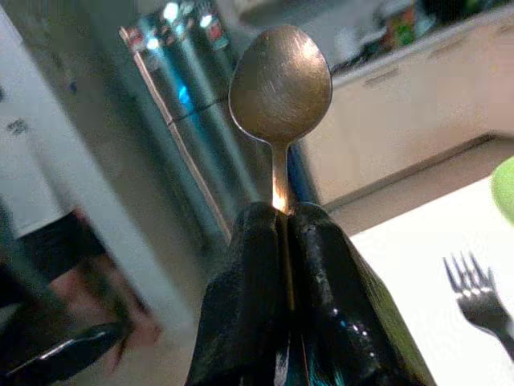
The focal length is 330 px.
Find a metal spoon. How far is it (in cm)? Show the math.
Pixel: (282, 81)
Opposite edges: (228, 99), (313, 128)
Size in the image = sqrt((313 - 228)**2 + (128 - 99)**2) = 90 px
Real size ~ 3.7 cm
Depth = focal length * real size / size in the image = 330 * 3.7 / 90 = 13.6 cm
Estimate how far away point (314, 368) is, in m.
0.07
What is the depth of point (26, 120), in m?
1.01
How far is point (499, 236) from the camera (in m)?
0.29
